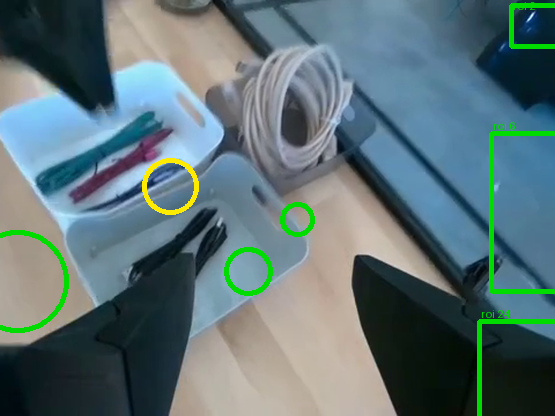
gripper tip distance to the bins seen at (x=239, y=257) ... 32.1 cm
